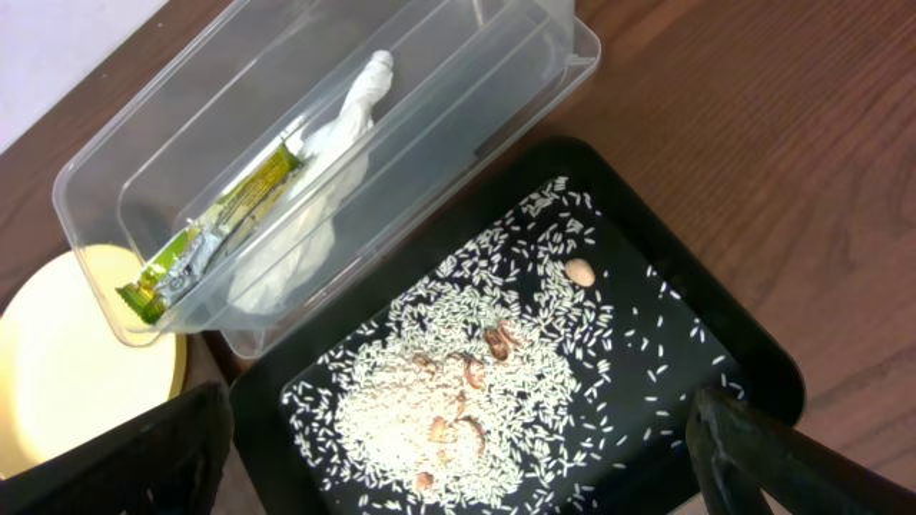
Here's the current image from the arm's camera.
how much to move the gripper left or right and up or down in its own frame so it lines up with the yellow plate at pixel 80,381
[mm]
291 millimeters left, then 166 millimeters down.
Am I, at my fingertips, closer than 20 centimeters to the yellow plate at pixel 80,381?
No.
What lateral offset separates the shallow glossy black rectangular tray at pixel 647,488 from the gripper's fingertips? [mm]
102 millimeters right.
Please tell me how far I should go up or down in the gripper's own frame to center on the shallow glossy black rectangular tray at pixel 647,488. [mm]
143 millimeters down.
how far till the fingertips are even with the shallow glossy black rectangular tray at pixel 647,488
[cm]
About 10.0 centimeters.
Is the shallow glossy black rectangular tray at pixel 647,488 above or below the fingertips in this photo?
Below.
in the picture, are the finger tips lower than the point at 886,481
No.
